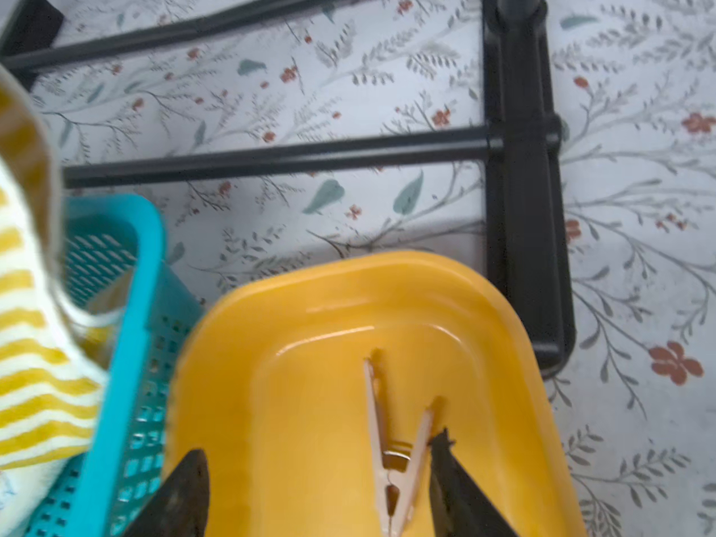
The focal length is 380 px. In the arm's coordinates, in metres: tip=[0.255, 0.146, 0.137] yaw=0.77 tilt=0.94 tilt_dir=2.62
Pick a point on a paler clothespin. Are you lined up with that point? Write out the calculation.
Paler clothespin: at (394, 479)
Going straight down, the gripper lands at: (405, 460)
Error right in the image ≈ -0.006 m
Error up in the image ≈ -0.009 m
Image right, in the arm's axes = (cos(yaw), sin(yaw)) = (cos(0.77), sin(0.77)) = (0.718, 0.696)
Image up, in the arm's axes = (-sin(yaw), cos(yaw)) = (-0.696, 0.718)
Move = error right × image right + error up × image up = -0.006 × (0.718, 0.696) + (-0.009) × (-0.696, 0.718) = (0.002, -0.011) m
Goal = tip + move = (0.255, 0.146) + (0.002, -0.011) = (0.257, 0.135) m
Distance to move = √(0.002² + (-0.011)²) = 0.011 m
Lined up (within 0.02 m)? 0.011 < 0.02, so yes
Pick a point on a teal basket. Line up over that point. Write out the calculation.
Teal basket: at (106, 486)
Going straight down, the gripper lands at: (405, 460)
Error right in the image ≈ -0.092 m
Error up in the image ≈ -0.007 m
Image right, in the arm's axes = (cos(yaw), sin(yaw)) = (cos(0.77), sin(0.77)) = (0.718, 0.696)
Image up, in the arm's axes = (-sin(yaw), cos(yaw)) = (-0.696, 0.718)
Move = error right × image right + error up × image up = -0.092 × (0.718, 0.696) + (-0.007) × (-0.696, 0.718) = (-0.061, -0.069) m
Goal = tip + move = (0.255, 0.146) + (-0.061, -0.069) = (0.194, 0.077) m
Distance to move = √((-0.061)² + (-0.069)²) = 0.092 m
Lined up already (within 0.02 m)? 0.092 ≥ 0.02, so no
